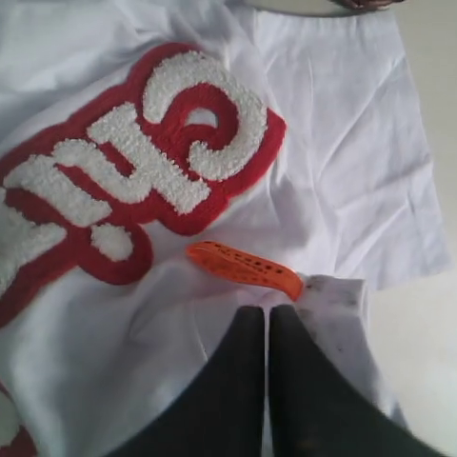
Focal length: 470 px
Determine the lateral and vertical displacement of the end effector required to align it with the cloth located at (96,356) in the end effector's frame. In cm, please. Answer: 6.9 centimeters left / 4.9 centimeters down
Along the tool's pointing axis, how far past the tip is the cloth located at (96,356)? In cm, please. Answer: approximately 5.9 centimeters
